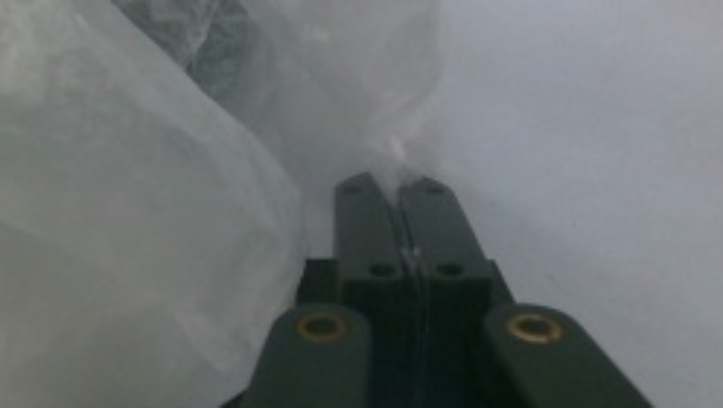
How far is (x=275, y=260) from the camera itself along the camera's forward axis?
0.393ft

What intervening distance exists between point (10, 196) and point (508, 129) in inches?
4.05

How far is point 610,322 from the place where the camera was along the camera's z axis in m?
0.129

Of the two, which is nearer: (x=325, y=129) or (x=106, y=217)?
(x=106, y=217)

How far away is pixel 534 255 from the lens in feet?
0.441

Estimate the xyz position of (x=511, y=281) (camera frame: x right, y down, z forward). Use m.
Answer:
(0.031, 0.016, 0.133)

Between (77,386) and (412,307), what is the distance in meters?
0.058

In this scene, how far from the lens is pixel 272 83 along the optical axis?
0.135 m

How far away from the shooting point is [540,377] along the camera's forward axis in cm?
6.3

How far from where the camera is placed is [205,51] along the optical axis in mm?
136

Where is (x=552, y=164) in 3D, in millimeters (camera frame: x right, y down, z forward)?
(42, -9, 142)

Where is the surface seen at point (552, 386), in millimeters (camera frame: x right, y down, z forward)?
(18, 17, 62)

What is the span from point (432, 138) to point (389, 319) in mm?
63

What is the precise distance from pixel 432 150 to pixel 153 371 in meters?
0.071

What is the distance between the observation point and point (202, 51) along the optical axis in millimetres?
136

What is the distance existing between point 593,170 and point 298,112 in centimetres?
6.6

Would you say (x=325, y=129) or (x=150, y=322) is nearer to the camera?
(x=150, y=322)

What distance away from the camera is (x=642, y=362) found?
0.412 ft

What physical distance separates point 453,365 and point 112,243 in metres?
0.061

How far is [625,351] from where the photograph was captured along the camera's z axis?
0.415 feet
